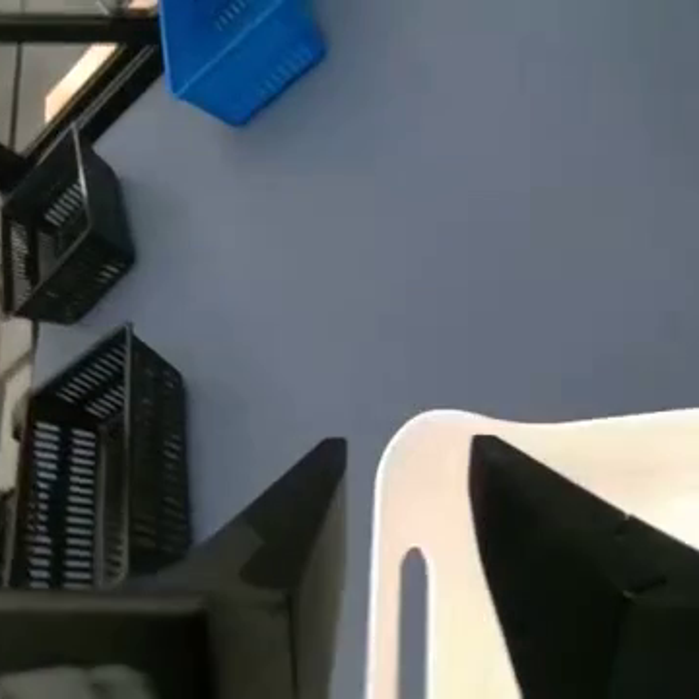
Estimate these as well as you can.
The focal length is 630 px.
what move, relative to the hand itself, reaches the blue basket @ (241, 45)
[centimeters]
Move the gripper 8.3 cm left, 10.1 cm up and 37.0 cm forward.
